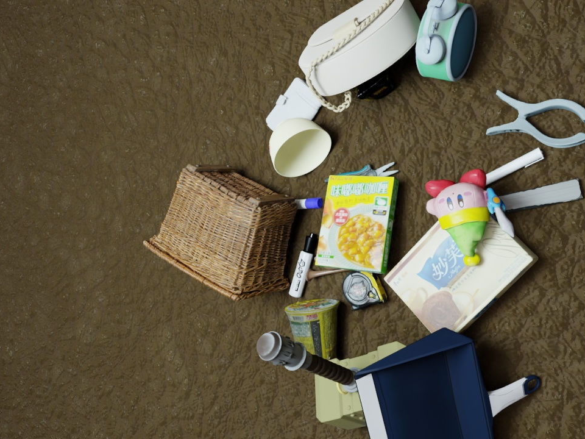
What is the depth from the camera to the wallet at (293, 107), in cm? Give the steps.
Opposite edges: (308, 86), (271, 130)
Real span across the view ≈ 11.1 cm
Apparent span = √((308 - 271)² + (130 - 86)²) = 57 px
Focal length ≈ 560 px
Depth = focal length · real span / apparent span = 560 · 11.1 / 57 = 109.1 cm
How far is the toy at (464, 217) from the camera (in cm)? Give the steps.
Opposite edges: (425, 183), (480, 260)
Real span across the view ≈ 14.5 cm
Apparent span = √((480 - 425)² + (260 - 183)²) = 95 px
Depth = focal length · real span / apparent span = 560 · 14.5 / 95 = 85.5 cm
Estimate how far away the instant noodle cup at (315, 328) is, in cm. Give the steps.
Opposite edges: (326, 298), (326, 359)
Real span across the view ≈ 11.1 cm
Apparent span = 359 - 298 = 61 px
Depth = focal length · real span / apparent span = 560 · 11.1 / 61 = 101.9 cm
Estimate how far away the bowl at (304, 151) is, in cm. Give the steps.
Opposite edges: (269, 147), (331, 147)
Real span across the view ≈ 11.6 cm
Apparent span = 331 - 269 = 62 px
Depth = focal length · real span / apparent span = 560 · 11.6 / 62 = 104.8 cm
